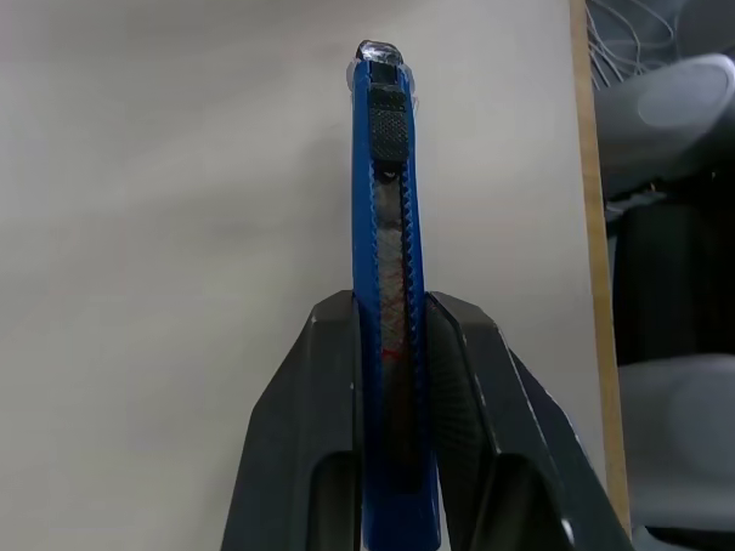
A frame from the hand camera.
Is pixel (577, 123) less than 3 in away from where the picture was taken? no
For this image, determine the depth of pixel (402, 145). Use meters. around 0.103 m
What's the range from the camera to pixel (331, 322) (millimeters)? around 77 mm
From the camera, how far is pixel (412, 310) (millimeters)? around 89 mm
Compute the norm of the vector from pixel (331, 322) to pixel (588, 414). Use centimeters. around 8.1 cm
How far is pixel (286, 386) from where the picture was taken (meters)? around 0.068 m
